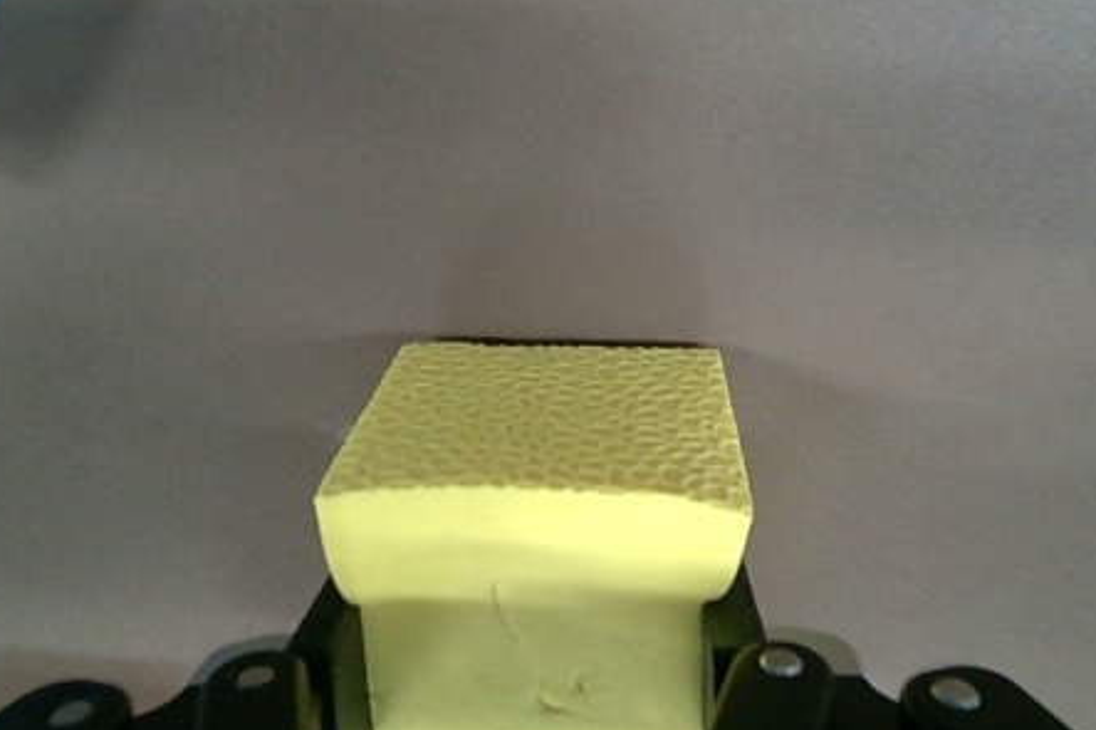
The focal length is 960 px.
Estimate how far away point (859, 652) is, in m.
0.206
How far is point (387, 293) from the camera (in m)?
0.189
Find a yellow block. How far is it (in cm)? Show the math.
Location: (535, 511)
Edges: (337, 582), (728, 582)
Span in pixels = 728 − 337 = 391 px
Physical span ≈ 5.3 cm
Distance = focal length × physical span / span in pixels = 960 × 5.3 / 391 = 13.0 cm
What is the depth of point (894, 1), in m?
0.173
